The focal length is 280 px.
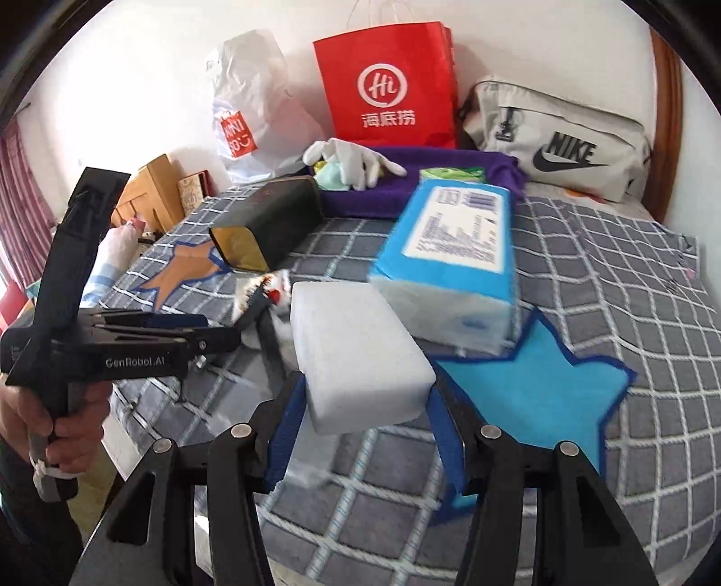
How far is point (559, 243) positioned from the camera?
24.5cm

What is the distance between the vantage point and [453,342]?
18.5cm

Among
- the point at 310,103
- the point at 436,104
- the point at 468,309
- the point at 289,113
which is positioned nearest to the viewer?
the point at 468,309

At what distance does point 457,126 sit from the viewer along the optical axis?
1.286 ft

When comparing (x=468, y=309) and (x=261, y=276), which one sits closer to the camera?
(x=468, y=309)

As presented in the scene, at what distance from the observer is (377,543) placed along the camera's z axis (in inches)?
4.15

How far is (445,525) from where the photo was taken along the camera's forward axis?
10.6 centimetres

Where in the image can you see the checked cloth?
[639,288]

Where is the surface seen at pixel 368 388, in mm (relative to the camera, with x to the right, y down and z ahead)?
(1, 30, 100)

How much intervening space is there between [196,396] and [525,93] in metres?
0.576

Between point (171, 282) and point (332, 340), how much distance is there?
1.032 ft

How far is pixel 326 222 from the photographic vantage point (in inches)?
13.21

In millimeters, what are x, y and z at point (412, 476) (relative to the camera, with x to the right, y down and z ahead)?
(25, 94, 131)

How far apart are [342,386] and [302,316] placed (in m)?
0.047

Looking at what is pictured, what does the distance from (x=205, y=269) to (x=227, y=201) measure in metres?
0.239

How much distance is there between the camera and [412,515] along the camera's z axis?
0.115 metres

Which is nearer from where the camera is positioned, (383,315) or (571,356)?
(383,315)

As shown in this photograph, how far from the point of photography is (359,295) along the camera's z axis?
0.483ft

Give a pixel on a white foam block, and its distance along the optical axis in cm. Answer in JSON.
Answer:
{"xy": [355, 355], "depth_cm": 11.1}
